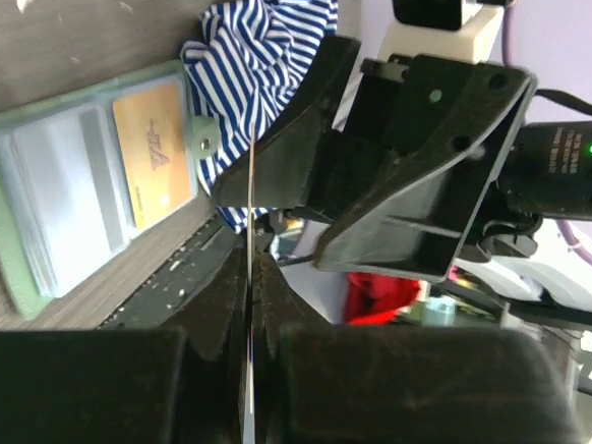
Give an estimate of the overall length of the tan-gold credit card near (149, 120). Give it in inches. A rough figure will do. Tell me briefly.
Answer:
Best guess, 3 inches.
